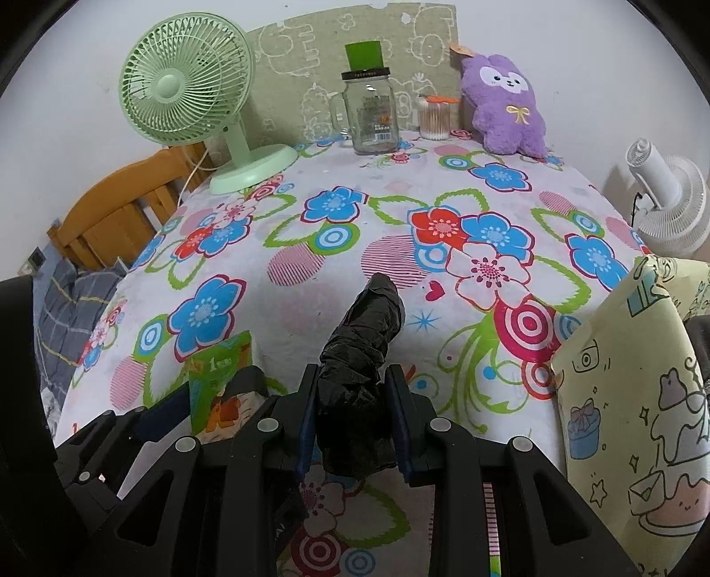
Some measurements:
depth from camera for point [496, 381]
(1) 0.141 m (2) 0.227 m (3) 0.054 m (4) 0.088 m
(1)
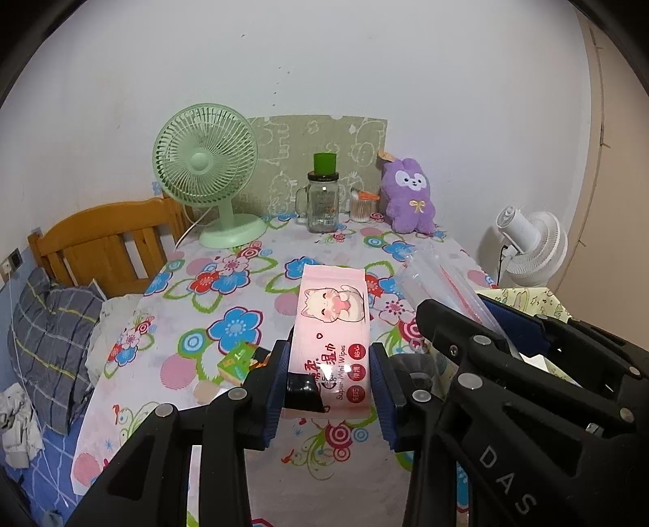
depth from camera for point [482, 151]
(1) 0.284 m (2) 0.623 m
(2)
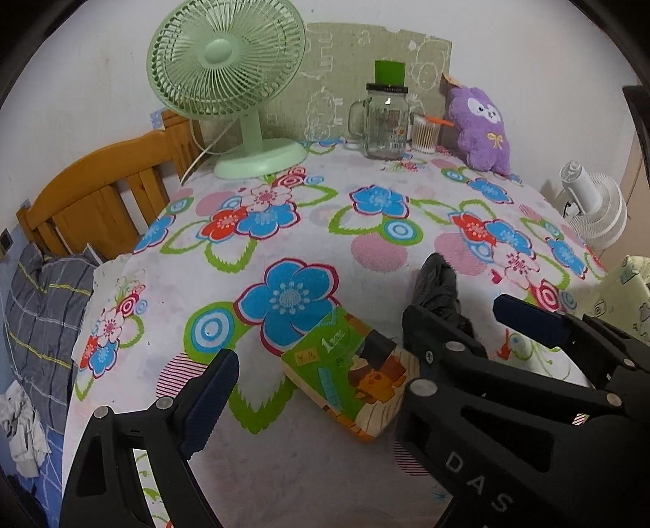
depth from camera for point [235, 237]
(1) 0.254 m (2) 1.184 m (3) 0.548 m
(1)
